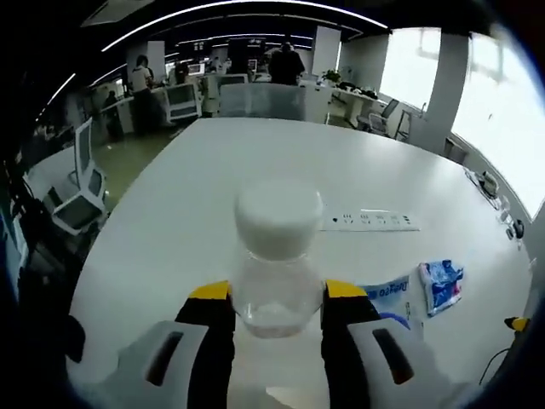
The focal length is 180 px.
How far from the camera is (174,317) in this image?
0.179 m

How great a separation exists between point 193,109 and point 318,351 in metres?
2.524

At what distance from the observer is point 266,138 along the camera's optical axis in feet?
1.908

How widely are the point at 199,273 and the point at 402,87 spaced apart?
4.050 m

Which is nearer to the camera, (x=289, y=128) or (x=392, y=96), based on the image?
(x=289, y=128)

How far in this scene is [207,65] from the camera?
2361 millimetres

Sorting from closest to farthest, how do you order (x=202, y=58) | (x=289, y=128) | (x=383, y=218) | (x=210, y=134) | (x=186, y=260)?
(x=186, y=260), (x=383, y=218), (x=210, y=134), (x=289, y=128), (x=202, y=58)

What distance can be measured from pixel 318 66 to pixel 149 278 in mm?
5928

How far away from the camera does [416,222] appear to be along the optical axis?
0.342m

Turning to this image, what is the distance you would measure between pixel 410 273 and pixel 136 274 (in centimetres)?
47.9

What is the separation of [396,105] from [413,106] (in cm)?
68.8

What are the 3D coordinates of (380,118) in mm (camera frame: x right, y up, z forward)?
(1503, 1221, 2126)

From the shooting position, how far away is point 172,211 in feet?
1.038

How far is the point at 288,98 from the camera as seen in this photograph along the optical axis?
79.2 cm

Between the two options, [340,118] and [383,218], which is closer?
[383,218]

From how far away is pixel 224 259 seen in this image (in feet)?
0.848

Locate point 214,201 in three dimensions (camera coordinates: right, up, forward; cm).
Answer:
(-12.8, 0.1, 34.7)

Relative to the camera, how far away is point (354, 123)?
313.5 cm

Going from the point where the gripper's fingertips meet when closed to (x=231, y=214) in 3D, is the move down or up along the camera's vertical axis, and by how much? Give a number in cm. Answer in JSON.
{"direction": "up", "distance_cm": 2.8}

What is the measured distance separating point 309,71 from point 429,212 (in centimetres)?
568.7

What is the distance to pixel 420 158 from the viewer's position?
655 mm

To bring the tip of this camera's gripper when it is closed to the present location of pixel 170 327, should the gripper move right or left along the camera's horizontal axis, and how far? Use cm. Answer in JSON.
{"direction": "left", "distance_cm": 4.3}

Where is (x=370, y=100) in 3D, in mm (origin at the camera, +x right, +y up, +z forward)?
(1667, 1828, 2569)

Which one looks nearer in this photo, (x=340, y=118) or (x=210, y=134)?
(x=210, y=134)

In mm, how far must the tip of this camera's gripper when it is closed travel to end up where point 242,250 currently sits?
160

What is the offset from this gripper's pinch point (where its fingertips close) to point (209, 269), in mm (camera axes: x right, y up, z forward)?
(-100, -50, 118)

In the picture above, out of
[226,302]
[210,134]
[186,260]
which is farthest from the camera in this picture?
[210,134]
